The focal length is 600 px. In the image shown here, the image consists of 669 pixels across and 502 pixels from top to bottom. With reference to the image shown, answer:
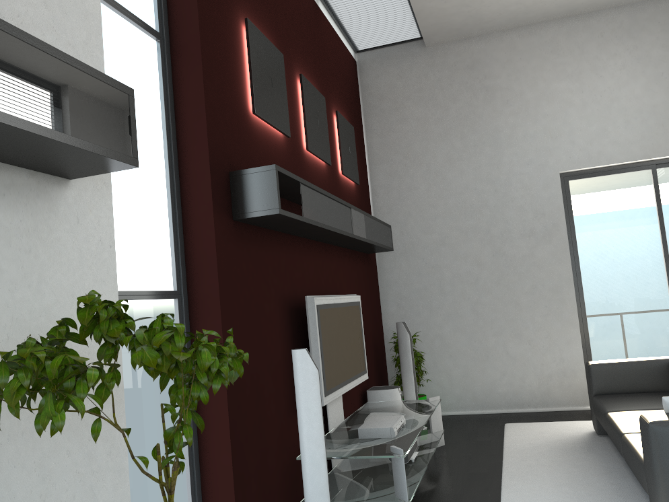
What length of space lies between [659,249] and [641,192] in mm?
677

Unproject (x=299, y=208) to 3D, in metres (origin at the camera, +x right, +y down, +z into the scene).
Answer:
(-0.28, -0.35, 4.86)

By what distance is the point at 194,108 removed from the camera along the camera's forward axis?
11.4ft

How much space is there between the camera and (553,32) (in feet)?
23.0

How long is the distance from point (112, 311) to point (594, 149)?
6.41 metres

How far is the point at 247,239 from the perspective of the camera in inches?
149

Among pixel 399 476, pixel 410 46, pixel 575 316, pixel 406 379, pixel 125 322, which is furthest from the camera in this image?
pixel 410 46

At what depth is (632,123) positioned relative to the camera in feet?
22.0

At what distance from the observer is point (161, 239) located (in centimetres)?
324

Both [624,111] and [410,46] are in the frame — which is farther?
[410,46]

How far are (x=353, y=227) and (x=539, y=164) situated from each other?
9.59 feet

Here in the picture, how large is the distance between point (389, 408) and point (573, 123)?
395 centimetres

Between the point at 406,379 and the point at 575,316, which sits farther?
the point at 575,316

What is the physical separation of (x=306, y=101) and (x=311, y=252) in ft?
4.35

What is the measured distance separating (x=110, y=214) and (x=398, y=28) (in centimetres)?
553

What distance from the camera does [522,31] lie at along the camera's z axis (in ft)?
23.3

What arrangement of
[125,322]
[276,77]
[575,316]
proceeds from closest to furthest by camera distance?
1. [125,322]
2. [276,77]
3. [575,316]

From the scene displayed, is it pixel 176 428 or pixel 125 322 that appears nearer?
pixel 176 428

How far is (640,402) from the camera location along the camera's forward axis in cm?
487

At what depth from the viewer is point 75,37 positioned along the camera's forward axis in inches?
95.1

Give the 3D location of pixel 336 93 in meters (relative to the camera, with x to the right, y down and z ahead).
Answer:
(0.02, -1.70, 6.46)

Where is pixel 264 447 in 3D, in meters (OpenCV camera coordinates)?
(-0.43, 1.21, 3.68)

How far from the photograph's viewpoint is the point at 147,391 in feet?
9.72
